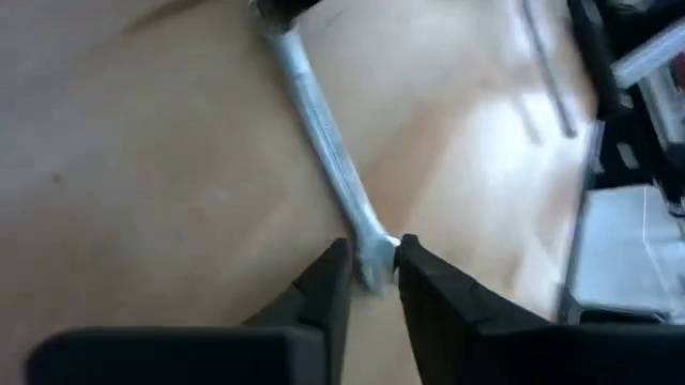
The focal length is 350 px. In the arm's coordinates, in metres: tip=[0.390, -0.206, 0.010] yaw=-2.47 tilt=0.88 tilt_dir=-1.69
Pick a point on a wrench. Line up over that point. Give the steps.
Wrench: pixel (375, 244)
Spot straight below the gripper: (341, 258)
Gap right in the picture: about 0.012 m
Gap up in the picture: about 0.005 m
Picture right, in the arm's axes = (cos(yaw), sin(yaw)) = (cos(-2.47), sin(-2.47)) = (-0.783, -0.622)
Picture up, in the arm's axes = (-sin(yaw), cos(yaw)) = (0.622, -0.783)
Move = gap right * picture right + gap up * picture up = 0.012 * (-0.783, -0.622) + 0.005 * (0.622, -0.783) = (-0.006, -0.011) m
Target = tip + move = (0.390, -0.206) + (-0.006, -0.011) = (0.384, -0.217) m
Distance to move = sqrt((-0.006)^2 + (-0.011)^2) = 0.013 m
Lined up before moving (within 0.02 m)? 0.013 < 0.02, so yes
